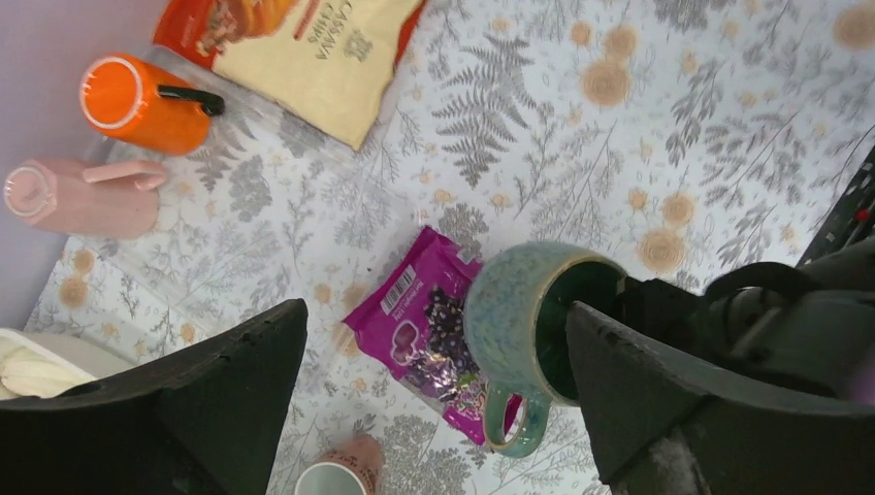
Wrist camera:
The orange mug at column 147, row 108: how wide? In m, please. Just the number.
0.080
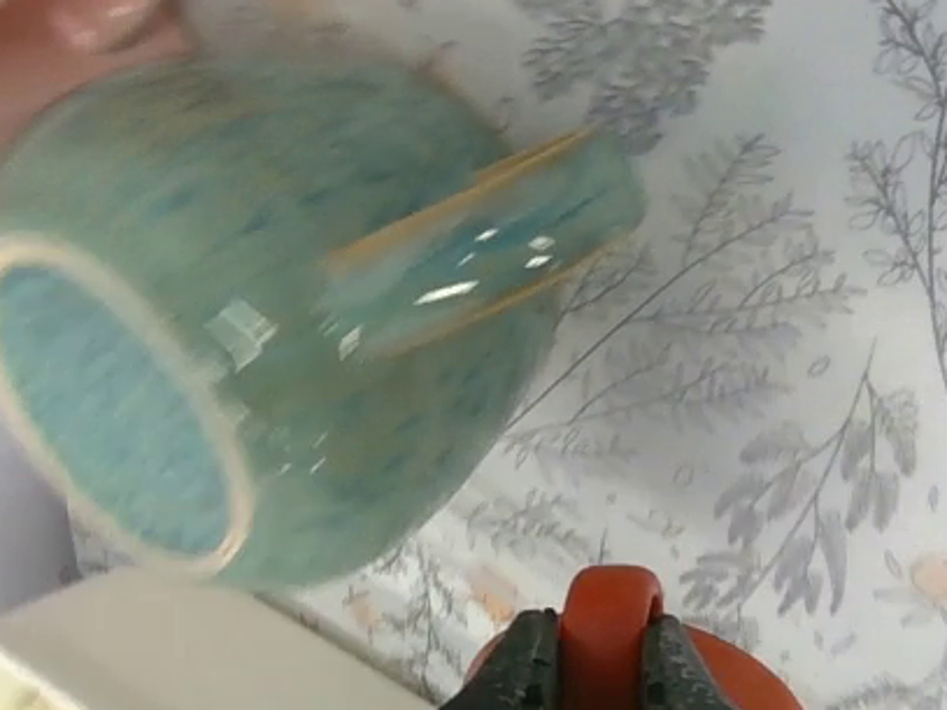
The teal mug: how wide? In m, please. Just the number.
0.098
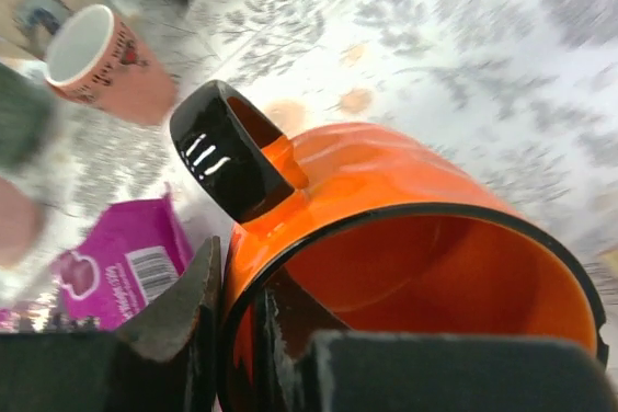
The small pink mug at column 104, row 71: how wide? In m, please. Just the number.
0.062
